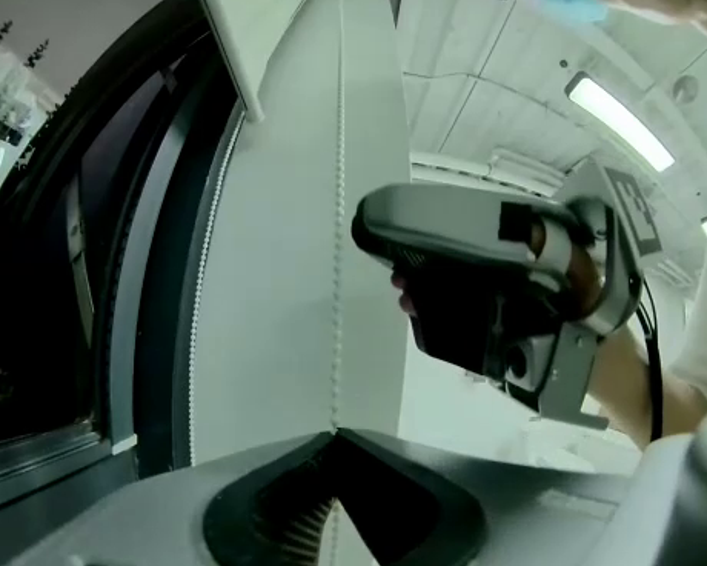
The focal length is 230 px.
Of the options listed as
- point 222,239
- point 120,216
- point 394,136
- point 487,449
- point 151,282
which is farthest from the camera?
point 487,449

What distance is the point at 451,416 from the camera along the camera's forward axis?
1.576 m

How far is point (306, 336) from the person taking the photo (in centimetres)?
22.3

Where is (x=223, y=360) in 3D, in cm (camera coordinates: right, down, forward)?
(-13.6, 7.9, 20.9)

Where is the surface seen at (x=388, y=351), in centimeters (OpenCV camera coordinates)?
(3.6, 6.8, 22.4)

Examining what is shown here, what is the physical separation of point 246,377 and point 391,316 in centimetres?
16.2

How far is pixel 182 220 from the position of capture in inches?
8.03

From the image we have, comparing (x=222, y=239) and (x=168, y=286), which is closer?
(x=168, y=286)

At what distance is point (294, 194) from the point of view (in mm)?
259

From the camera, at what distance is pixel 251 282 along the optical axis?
23.1 centimetres

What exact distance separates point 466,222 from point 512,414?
7.525ft

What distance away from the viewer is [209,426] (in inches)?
7.46

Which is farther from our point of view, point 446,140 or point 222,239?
point 446,140

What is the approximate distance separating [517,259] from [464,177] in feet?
6.418

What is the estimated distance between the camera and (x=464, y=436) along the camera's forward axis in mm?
1542

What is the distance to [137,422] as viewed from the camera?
5.85 inches

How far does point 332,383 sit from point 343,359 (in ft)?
0.089
